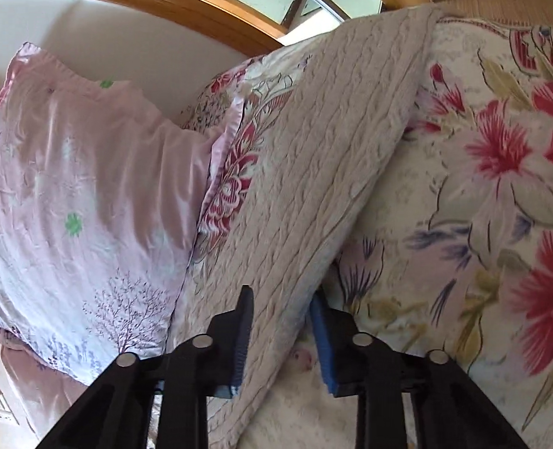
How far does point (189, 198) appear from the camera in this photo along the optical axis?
0.224 meters

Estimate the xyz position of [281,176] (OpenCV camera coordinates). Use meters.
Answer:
(0.003, -0.029, 0.150)

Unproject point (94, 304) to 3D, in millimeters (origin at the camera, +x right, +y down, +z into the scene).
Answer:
(-189, 82, 208)

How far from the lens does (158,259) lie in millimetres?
216

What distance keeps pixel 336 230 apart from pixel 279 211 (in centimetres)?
4.4

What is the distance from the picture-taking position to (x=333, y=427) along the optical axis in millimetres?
90

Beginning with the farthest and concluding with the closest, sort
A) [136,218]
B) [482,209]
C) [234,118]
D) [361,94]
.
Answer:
[234,118]
[136,218]
[361,94]
[482,209]

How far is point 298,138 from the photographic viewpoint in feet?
0.474

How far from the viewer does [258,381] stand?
127 mm

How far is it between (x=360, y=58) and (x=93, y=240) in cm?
25.3

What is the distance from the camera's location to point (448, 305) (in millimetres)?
69

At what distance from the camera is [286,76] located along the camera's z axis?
0.572 feet

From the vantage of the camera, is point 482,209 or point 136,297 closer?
point 482,209

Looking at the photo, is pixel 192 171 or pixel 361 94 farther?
pixel 192 171

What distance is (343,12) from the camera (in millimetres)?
866

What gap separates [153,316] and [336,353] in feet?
0.737

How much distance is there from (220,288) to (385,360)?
14.7cm

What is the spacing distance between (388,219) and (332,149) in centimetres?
4.7

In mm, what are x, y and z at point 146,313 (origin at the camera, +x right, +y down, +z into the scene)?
(-134, 91, 227)

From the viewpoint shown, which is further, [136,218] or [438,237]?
[136,218]

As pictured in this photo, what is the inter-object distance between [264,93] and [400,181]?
14.9 cm

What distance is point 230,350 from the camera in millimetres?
78

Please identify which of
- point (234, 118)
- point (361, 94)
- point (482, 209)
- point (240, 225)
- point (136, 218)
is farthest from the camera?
point (234, 118)
